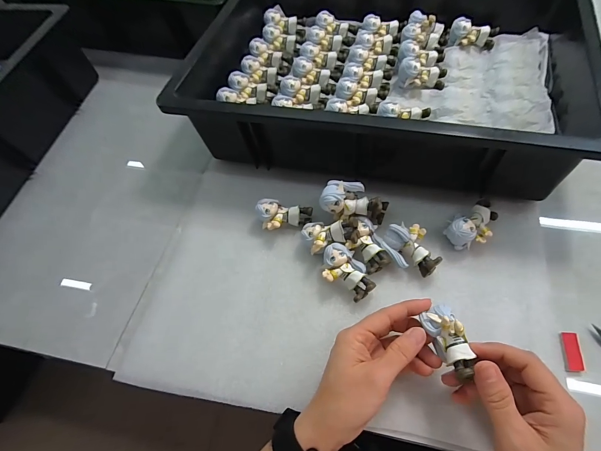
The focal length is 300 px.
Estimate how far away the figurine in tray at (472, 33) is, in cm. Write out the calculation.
Edges: (449, 30), (496, 34)
Actual span ≈ 6.6 cm
Span in pixels = √((496 - 449)² + (34 - 30)²) = 47 px
Distance from the camera = focal length · actual span / span in pixels = 300 · 6.6 / 47 = 42.1 cm
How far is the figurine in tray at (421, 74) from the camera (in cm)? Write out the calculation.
Edges: (397, 73), (443, 82)
Actual span ≈ 6.1 cm
Span in pixels = √((443 - 397)² + (82 - 73)²) = 47 px
Distance from the camera = focal length · actual span / span in pixels = 300 · 6.1 / 47 = 38.9 cm
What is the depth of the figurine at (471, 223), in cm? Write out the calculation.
Edges: (452, 246), (497, 212)
Actual span ≈ 6.0 cm
Span in pixels = √((497 - 452)² + (246 - 212)²) = 56 px
Distance from the camera = focal length · actual span / span in pixels = 300 · 6.0 / 56 = 32.1 cm
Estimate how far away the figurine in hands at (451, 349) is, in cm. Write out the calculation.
Edges: (432, 306), (471, 380)
Actual span ≈ 6.5 cm
Span in pixels = √((471 - 432)² + (380 - 306)²) = 84 px
Distance from the camera = focal length · actual span / span in pixels = 300 · 6.5 / 84 = 23.2 cm
